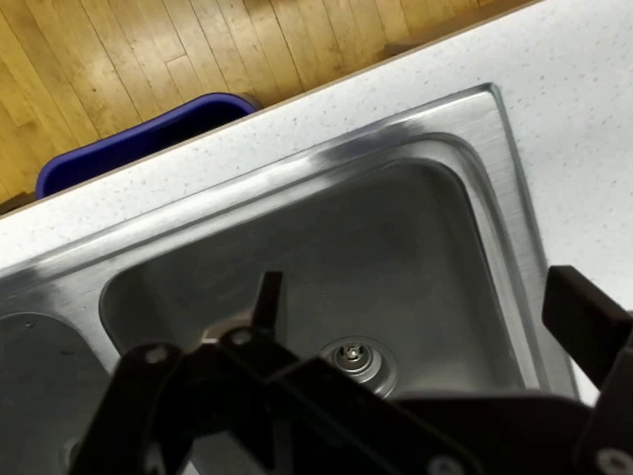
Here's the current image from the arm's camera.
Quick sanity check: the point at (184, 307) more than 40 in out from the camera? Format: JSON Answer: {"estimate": false}
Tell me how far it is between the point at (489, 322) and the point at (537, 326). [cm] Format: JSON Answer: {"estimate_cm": 5.6}
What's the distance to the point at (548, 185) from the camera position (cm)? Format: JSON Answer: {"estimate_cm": 41.8}
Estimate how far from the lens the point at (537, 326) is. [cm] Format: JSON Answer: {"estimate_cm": 46.5}
